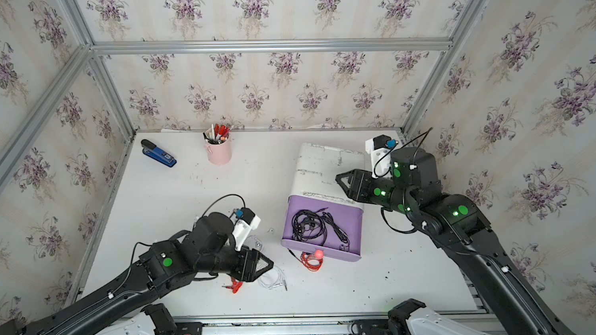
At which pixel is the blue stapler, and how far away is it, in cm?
(150, 150), 111.8 cm
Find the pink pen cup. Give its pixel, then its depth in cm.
(218, 154), 112.3 cm
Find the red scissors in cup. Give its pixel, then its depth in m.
(222, 130), 1.062 m
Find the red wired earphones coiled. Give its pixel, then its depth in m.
(313, 261), 0.880 m
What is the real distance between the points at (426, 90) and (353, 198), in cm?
75.6
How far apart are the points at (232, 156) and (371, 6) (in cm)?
69.3
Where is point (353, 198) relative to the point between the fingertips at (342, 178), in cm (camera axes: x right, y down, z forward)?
-0.6, 3.3, -10.4
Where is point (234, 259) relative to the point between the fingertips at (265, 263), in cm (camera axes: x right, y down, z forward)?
-6.6, -3.9, -8.1
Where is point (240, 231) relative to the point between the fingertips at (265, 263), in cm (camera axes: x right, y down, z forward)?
-5.6, -8.7, -4.3
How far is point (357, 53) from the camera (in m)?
1.023
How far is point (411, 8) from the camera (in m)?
0.907
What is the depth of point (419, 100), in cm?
114.9
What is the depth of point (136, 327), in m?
0.604
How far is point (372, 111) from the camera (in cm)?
121.4
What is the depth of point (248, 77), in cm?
108.5
